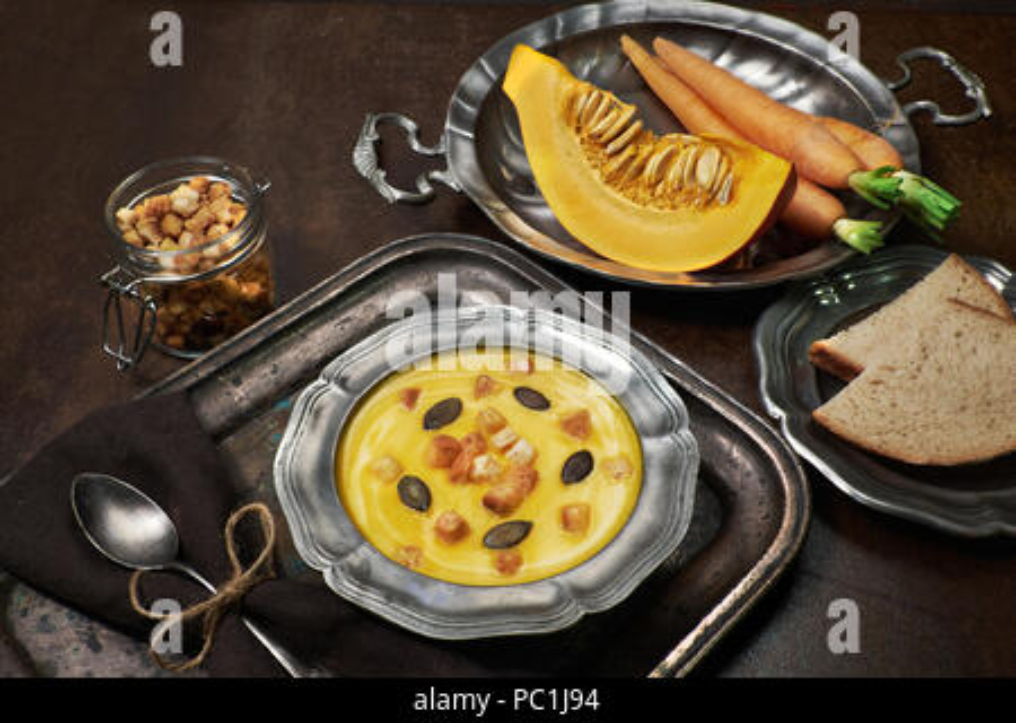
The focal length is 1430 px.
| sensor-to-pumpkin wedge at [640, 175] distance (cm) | 86.8 |
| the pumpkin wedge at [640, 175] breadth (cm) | 7.8 |
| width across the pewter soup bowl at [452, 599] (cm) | 20.5 |
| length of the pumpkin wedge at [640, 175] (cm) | 17.6 |
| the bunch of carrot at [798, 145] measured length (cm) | 23.1 |
